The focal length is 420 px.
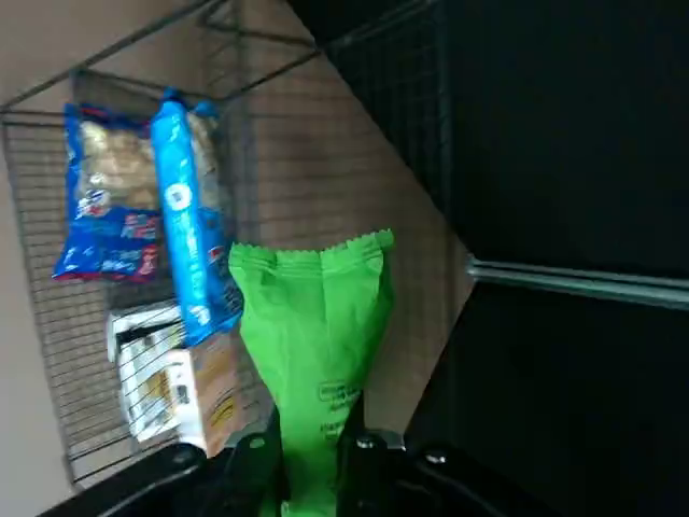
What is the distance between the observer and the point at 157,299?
548mm

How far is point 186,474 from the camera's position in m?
0.099

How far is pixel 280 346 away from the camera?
12.7cm

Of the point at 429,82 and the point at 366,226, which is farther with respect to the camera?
the point at 366,226

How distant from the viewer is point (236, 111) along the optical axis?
61.1 cm

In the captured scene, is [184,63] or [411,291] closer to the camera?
[184,63]

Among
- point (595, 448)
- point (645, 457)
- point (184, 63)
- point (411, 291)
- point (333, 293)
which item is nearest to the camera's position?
point (333, 293)

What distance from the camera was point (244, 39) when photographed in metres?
0.609

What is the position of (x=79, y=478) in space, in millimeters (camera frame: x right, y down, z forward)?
(-330, 270, 511)

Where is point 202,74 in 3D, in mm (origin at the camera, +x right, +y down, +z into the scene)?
(-197, -256, 572)

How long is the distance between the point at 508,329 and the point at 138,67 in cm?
81.6

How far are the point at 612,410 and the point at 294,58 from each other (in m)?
0.778

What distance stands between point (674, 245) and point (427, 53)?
0.501m

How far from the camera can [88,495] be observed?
0.089 metres

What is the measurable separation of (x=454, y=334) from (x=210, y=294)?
2.347 feet

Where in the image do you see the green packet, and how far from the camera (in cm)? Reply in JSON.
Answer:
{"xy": [319, 346], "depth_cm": 12.6}

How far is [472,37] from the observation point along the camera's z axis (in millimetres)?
555

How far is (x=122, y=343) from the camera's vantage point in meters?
0.482

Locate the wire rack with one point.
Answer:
(64,354)
